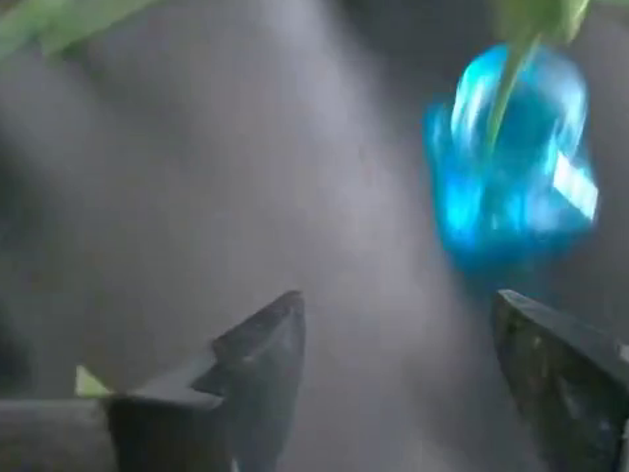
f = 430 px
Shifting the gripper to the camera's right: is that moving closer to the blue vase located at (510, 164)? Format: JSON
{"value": "yes"}
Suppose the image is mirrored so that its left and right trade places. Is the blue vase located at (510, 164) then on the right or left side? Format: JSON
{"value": "left"}
